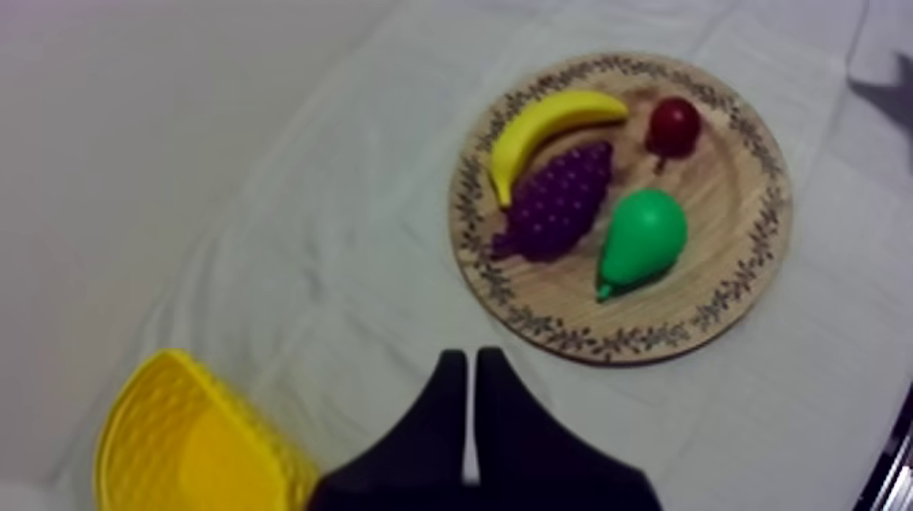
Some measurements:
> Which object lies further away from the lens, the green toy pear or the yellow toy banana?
The yellow toy banana is deeper.
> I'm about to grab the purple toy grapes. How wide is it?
About 0.073 metres.
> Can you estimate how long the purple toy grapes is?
0.112 metres or so.
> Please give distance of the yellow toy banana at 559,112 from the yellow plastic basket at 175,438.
Around 0.524 metres, point to point.
